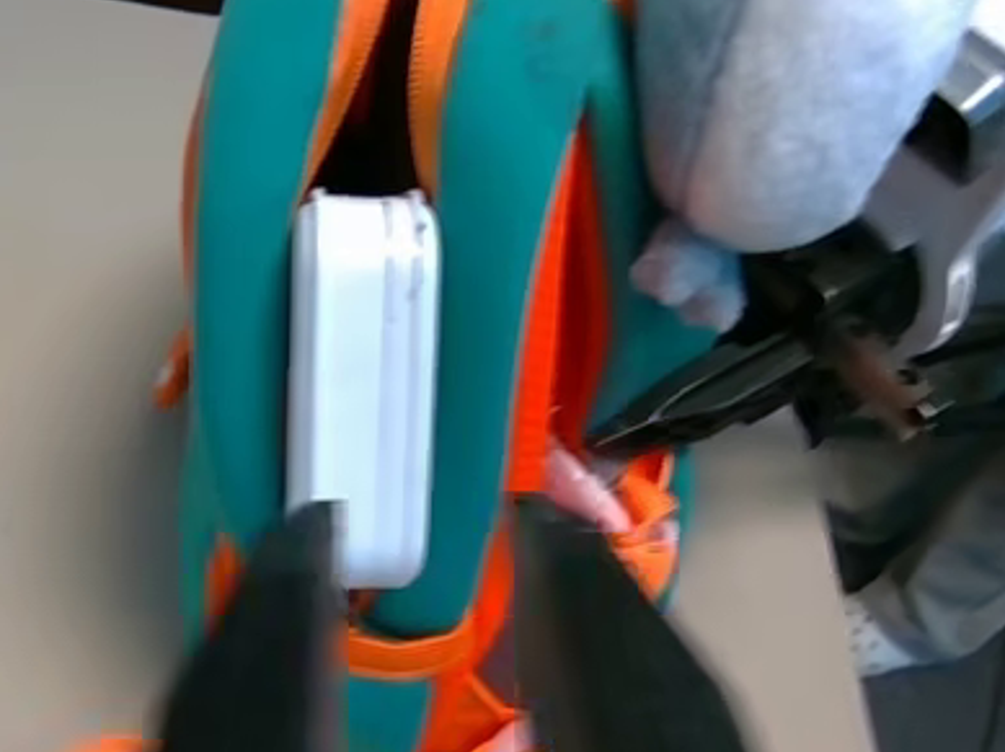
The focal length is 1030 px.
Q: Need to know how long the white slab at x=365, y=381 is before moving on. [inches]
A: 3.4 inches
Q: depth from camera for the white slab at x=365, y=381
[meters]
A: 0.218 meters
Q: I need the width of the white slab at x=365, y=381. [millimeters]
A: 32 millimeters
